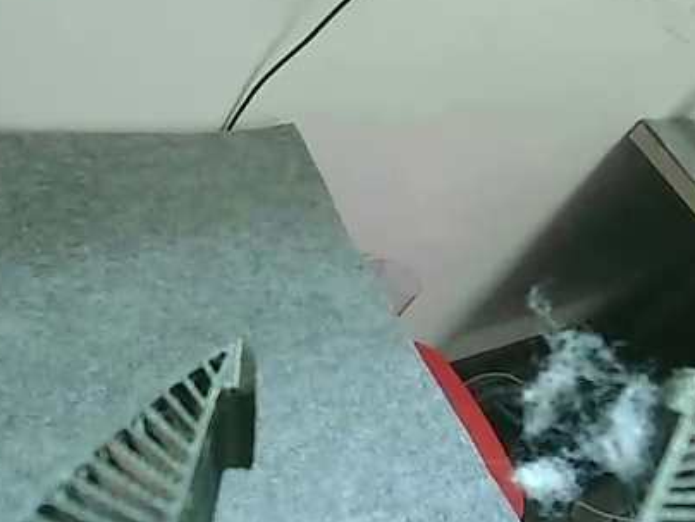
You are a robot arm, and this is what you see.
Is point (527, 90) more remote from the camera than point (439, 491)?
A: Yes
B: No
A: Yes
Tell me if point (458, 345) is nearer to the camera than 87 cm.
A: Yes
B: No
B: No
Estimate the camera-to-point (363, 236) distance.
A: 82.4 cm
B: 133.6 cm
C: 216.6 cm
A: 82.4 cm
